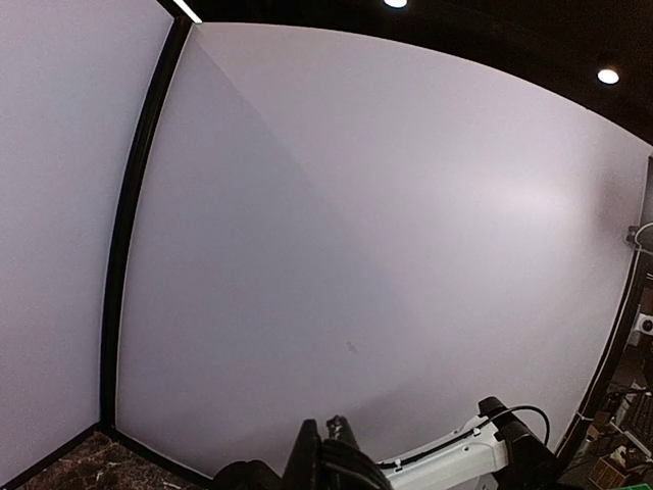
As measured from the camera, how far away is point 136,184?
0.64m

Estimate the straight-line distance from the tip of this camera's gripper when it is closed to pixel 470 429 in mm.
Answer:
340

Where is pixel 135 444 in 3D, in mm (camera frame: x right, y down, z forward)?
(-439, 475, 669)

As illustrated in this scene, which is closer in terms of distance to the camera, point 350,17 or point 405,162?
point 405,162

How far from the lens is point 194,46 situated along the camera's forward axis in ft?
2.01

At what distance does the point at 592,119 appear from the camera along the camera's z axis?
0.48 meters

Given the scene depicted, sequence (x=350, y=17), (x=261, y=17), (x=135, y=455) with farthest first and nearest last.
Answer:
(x=261, y=17)
(x=350, y=17)
(x=135, y=455)

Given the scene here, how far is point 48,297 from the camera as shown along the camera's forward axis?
491mm

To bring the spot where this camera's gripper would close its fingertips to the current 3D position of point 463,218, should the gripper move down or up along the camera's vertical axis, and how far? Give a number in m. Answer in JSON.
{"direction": "up", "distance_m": 0.100}

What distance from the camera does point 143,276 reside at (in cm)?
66.2

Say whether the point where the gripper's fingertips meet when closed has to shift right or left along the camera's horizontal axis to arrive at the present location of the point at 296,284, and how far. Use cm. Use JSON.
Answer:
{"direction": "left", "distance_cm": 4.0}

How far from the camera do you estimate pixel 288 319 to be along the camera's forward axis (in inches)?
24.08

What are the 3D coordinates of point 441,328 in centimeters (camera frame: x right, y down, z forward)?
(21.2, 14.0, 56.6)

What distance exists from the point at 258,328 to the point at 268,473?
1.018 ft

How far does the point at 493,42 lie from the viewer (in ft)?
6.54

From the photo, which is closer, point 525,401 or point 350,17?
point 525,401

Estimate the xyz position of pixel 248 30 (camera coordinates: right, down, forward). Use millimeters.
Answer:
(-136, -424, 589)

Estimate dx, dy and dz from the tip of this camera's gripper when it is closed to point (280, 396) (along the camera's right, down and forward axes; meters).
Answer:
(-0.074, 0.232, 0.532)

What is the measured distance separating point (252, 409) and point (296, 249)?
33.4cm

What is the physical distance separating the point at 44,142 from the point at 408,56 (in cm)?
62.3

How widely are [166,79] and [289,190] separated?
1.180ft

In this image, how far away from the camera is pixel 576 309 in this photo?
51.8 centimetres

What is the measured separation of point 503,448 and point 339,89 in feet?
1.92

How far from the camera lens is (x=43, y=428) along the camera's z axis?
487mm

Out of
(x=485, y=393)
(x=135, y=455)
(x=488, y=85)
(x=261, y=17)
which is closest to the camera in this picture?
(x=488, y=85)

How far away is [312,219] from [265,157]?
0.14m

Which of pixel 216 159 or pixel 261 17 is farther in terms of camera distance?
pixel 261 17
